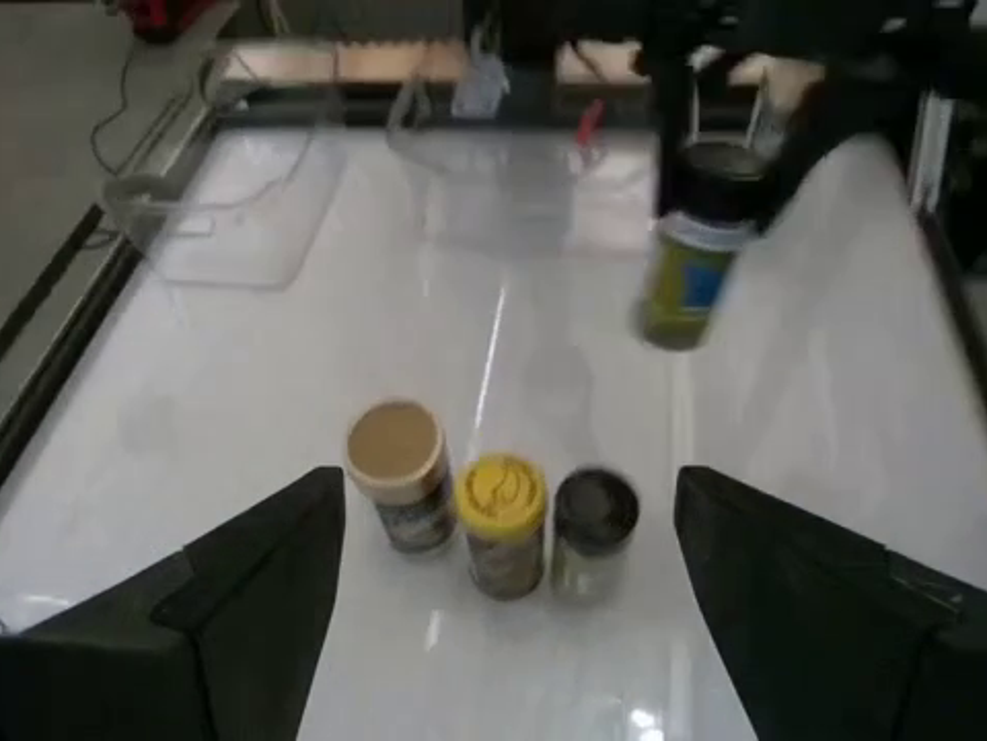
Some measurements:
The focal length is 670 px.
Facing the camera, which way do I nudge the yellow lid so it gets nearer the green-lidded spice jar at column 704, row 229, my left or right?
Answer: left
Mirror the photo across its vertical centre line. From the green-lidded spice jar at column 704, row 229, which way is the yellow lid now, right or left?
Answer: right
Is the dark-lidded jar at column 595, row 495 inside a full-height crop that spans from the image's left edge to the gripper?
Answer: no
